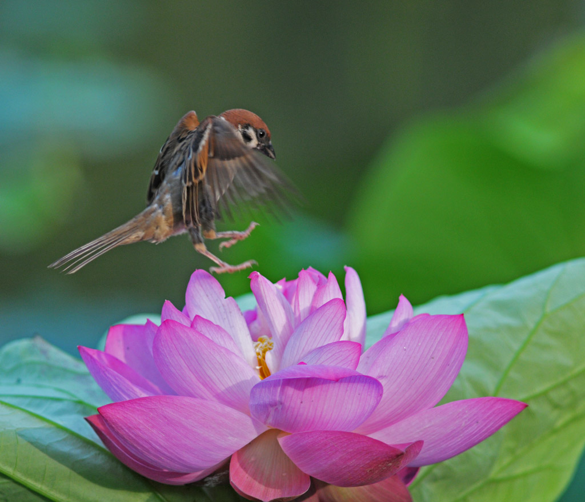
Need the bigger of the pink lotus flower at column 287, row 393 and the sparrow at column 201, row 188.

pink lotus flower

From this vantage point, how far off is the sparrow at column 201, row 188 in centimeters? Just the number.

52

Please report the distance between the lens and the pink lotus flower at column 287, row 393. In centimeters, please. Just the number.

42

